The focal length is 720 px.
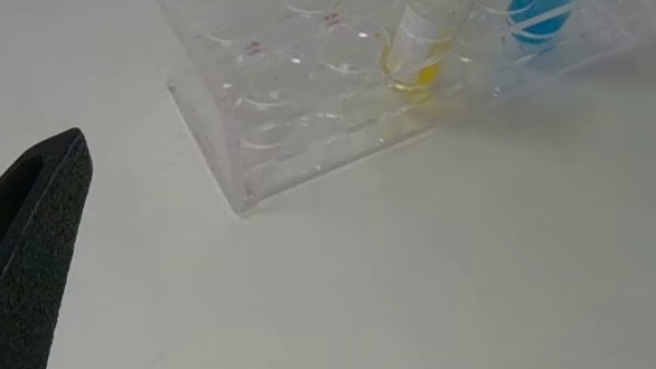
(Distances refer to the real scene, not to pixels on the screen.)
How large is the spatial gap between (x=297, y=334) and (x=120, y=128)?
5.57 inches

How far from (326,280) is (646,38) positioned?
0.762 feet

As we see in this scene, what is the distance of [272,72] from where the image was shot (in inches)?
13.43

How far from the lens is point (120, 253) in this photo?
325mm

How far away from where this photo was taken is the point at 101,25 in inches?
15.75

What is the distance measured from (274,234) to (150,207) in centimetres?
6.1

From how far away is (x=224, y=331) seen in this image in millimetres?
306

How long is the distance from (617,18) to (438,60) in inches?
5.47

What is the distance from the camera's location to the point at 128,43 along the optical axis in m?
0.39

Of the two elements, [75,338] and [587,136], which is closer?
[75,338]

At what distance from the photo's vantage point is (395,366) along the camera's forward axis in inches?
11.75

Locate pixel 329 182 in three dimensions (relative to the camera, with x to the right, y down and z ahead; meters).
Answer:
(0.001, -0.001, 0.346)

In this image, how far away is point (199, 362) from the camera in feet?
0.98

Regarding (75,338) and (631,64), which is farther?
(631,64)

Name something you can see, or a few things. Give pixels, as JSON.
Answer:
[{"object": "clear rack", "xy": [273, 100]}]

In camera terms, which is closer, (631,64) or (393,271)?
(393,271)

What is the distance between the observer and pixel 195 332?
0.30 m

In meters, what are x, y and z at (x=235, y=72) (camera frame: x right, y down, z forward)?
(-0.043, -0.053, 0.338)
